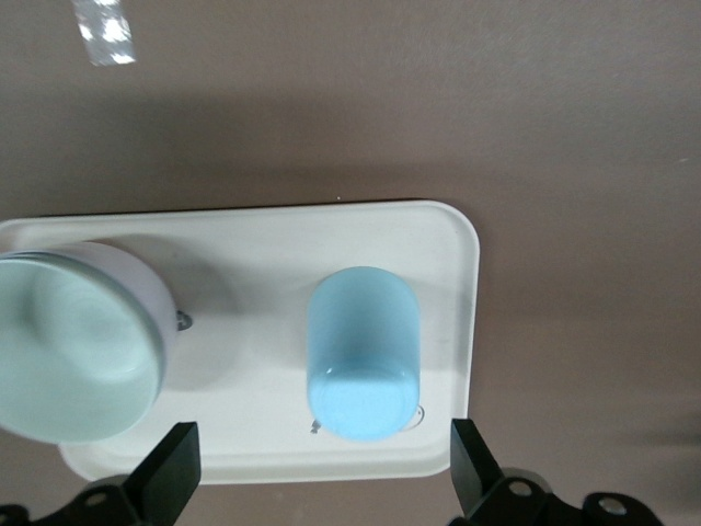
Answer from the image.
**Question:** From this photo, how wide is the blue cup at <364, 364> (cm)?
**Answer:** 6.0 cm

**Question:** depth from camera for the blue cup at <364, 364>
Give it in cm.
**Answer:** 20.2 cm

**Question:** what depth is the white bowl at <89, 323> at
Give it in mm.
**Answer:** 274 mm

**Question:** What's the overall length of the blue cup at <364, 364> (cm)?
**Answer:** 10.5 cm

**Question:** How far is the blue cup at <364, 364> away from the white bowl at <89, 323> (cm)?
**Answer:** 19.1 cm

